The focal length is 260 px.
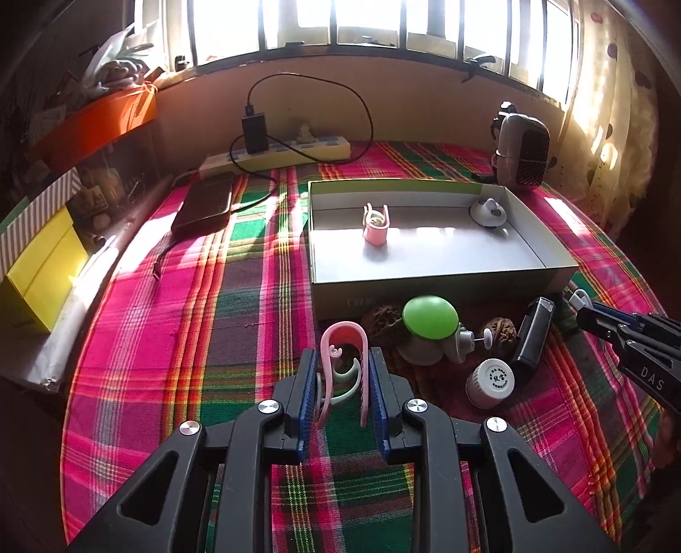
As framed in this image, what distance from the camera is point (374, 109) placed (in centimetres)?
44.7

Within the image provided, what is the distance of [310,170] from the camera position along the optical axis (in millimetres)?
368

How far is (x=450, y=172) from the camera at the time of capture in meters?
0.38

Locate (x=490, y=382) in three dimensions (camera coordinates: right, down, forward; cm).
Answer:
(8.5, 5.3, 12.4)

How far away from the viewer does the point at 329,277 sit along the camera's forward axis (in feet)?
0.67

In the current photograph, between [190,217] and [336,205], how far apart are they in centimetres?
17.1

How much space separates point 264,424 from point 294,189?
11.99 inches

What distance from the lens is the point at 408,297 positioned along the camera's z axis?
0.17 metres

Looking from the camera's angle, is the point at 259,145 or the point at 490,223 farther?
the point at 259,145

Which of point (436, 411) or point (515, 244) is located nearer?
point (436, 411)

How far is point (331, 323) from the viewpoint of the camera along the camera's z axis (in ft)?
0.58

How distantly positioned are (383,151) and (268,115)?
0.787 ft

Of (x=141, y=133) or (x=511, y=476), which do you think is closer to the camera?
(x=511, y=476)

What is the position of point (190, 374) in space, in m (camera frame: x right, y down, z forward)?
(-0.101, 0.058, 0.149)

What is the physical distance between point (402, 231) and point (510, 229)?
140mm

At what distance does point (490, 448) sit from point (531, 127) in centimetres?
43.3

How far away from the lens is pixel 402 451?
63 mm

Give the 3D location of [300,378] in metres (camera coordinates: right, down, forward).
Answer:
(-0.015, 0.033, 0.092)

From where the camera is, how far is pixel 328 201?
0.27 m

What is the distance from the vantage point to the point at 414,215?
0.874 ft

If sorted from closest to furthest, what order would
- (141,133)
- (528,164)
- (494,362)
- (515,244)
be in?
(494,362) < (515,244) < (528,164) < (141,133)

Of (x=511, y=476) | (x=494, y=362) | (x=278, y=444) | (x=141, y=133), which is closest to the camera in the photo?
(x=511, y=476)

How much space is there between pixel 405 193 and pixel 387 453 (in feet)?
0.85
